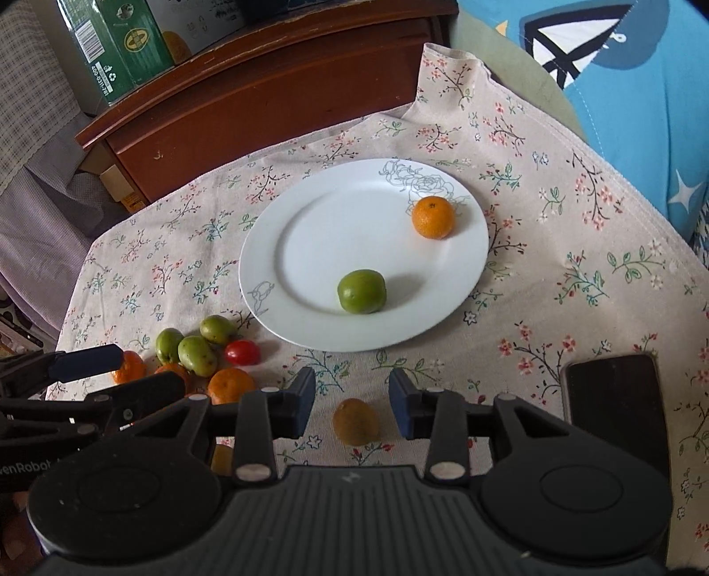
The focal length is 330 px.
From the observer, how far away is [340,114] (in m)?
0.364

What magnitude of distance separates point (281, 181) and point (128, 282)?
0.221 meters

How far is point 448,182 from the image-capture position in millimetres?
272

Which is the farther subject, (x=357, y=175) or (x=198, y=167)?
(x=198, y=167)

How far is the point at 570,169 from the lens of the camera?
0.600 feet

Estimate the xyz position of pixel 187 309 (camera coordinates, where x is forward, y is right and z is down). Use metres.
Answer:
(0.280, -0.150, 0.010)

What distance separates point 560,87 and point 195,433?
0.260 metres

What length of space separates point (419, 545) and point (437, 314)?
0.581ft

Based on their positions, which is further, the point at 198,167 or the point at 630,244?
the point at 198,167

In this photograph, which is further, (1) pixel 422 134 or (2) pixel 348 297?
(1) pixel 422 134

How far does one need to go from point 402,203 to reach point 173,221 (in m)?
0.287

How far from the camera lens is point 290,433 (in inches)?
3.82

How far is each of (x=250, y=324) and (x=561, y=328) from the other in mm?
232

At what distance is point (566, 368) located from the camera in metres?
0.166

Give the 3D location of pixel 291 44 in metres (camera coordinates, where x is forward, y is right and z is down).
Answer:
(0.268, -0.061, -0.268)

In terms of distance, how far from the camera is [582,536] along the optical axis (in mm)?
32

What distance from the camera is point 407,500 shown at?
4.9cm

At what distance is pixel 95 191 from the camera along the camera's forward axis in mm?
475

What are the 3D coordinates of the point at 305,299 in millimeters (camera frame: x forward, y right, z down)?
(247, -33, 1)

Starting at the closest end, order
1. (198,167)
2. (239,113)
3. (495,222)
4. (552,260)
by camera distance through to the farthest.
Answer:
(552,260) → (495,222) → (239,113) → (198,167)

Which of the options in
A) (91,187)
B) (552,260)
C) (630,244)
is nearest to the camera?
(630,244)

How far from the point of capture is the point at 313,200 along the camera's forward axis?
30.9cm

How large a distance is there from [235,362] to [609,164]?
28.5 centimetres
